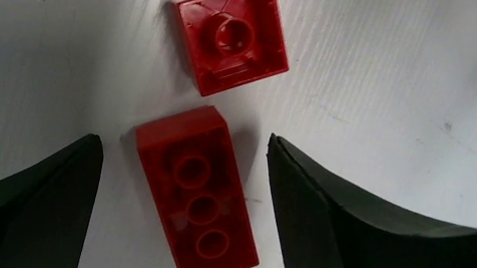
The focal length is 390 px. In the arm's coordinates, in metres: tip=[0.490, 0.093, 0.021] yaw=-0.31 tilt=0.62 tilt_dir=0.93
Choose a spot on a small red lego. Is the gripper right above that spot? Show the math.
Small red lego: at (184, 150)
Spot straight below the gripper: (183, 142)
Error right in the image: about -0.002 m
Error up in the image: about 0.003 m
Image right, in the arm's axes = (cos(yaw), sin(yaw)) = (cos(-0.31), sin(-0.31)) = (0.952, -0.305)
Image up, in the arm's axes = (-sin(yaw), cos(yaw)) = (0.305, 0.952)
Move = error right * image right + error up * image up = -0.002 * (0.952, -0.305) + 0.003 * (0.305, 0.952) = (-0.001, 0.003) m
Goal = tip + move = (0.490, 0.093) + (-0.001, 0.003) = (0.489, 0.096) m
Length of the move = sqrt((-0.001)^2 + 0.003^2) = 0.003 m
Lined up (within 0.02 m)? 0.003 < 0.02, so yes
